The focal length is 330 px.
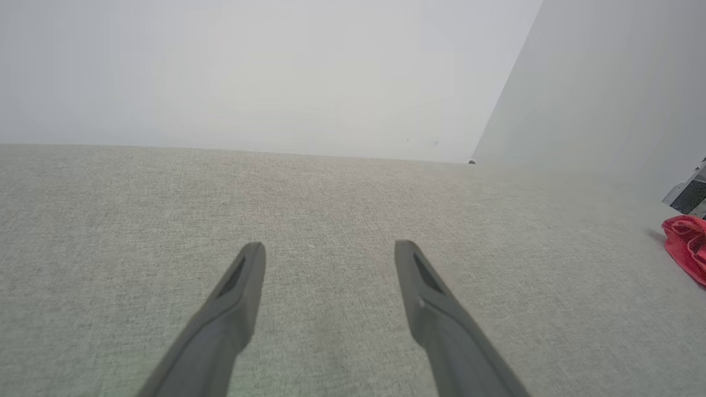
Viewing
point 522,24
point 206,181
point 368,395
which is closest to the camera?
point 368,395

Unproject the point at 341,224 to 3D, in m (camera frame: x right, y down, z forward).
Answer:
(-0.009, 0.019, 0.243)

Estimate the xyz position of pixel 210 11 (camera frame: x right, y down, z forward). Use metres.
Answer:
(-0.189, -0.249, 0.417)

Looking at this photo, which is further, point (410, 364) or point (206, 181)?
point (206, 181)

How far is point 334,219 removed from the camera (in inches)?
9.73

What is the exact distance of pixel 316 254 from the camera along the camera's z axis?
20.9 centimetres

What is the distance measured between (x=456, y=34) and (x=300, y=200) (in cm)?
44.2

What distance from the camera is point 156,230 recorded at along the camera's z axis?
0.199 m

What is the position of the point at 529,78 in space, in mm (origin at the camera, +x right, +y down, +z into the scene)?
(341, -233, 646)

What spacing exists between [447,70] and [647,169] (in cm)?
78.7

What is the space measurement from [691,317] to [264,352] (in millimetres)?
321

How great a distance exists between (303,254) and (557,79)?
27.34 inches

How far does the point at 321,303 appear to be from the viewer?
179 mm

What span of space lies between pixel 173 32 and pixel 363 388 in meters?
0.477

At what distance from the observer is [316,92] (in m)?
0.526

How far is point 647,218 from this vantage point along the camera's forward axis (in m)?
0.405

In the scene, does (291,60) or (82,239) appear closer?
(82,239)

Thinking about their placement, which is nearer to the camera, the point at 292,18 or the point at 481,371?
the point at 481,371

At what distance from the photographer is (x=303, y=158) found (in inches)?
13.39

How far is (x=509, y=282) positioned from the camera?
0.230 metres

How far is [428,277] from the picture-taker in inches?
3.49

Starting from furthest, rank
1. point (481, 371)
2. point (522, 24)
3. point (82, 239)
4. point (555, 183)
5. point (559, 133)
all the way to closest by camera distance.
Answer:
1. point (559, 133)
2. point (522, 24)
3. point (555, 183)
4. point (82, 239)
5. point (481, 371)

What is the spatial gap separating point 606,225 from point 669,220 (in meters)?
0.070
